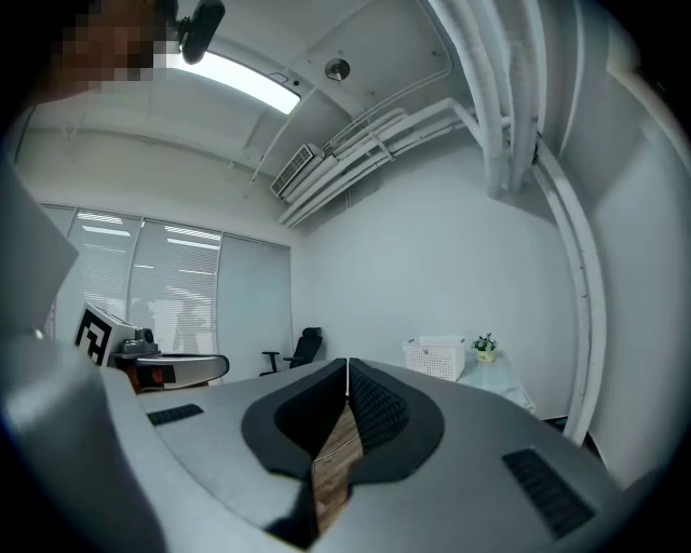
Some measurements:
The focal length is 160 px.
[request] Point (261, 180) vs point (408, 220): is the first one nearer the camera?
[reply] No
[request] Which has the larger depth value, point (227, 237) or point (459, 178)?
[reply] Point (227, 237)
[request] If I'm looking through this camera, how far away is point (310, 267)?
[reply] 8.8 feet
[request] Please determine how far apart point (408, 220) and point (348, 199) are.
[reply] 3.5 feet
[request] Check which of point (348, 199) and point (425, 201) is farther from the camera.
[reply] Point (348, 199)
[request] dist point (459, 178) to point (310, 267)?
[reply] 7.7 feet
